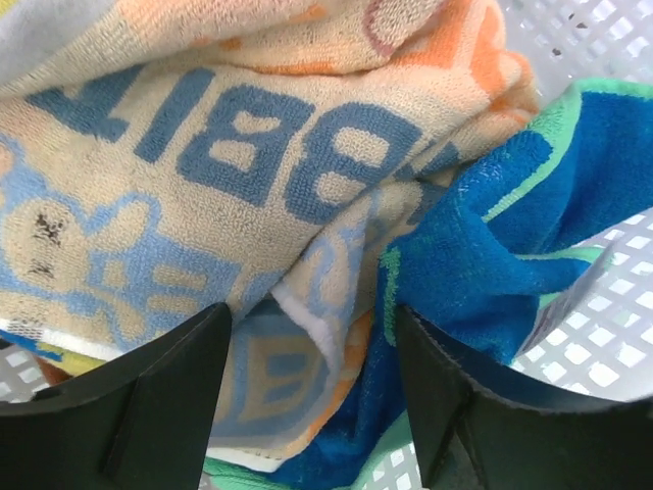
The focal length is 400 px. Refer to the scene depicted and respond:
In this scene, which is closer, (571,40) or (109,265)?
(109,265)

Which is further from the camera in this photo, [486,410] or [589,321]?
[589,321]

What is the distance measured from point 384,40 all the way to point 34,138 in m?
0.120

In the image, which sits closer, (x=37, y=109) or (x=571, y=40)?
(x=37, y=109)

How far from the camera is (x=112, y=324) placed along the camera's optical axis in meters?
0.135

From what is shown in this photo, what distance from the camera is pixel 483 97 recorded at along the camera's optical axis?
13.4 centimetres

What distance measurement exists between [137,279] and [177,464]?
0.060m

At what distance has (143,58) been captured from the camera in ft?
0.393

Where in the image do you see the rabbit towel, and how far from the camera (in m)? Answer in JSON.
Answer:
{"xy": [204, 153], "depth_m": 0.131}

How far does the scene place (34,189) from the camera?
12.9 cm

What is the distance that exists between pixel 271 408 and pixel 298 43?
14.2 centimetres

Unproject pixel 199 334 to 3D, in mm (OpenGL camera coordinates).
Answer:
(-39, -25, -114)

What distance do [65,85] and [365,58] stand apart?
95mm

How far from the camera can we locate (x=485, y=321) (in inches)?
5.82

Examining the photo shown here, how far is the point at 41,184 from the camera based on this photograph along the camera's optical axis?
0.424 feet

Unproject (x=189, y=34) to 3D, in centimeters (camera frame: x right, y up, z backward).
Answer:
(-4.3, 6.3, -11.7)

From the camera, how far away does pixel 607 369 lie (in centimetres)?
21.5

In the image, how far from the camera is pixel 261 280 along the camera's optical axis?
0.447 feet
